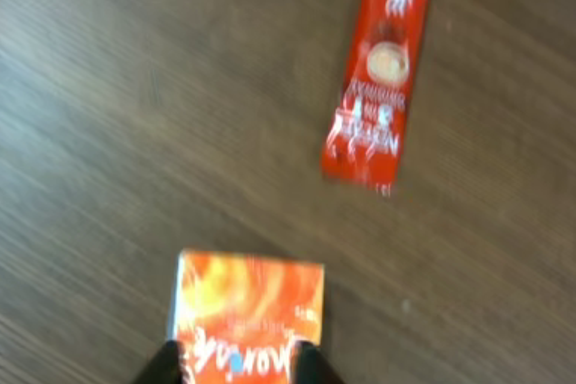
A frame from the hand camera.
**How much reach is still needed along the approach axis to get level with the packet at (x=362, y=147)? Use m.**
I'd say 0.125 meters.

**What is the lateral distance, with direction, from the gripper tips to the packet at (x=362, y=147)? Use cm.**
Just about 5.2 centimeters to the right.

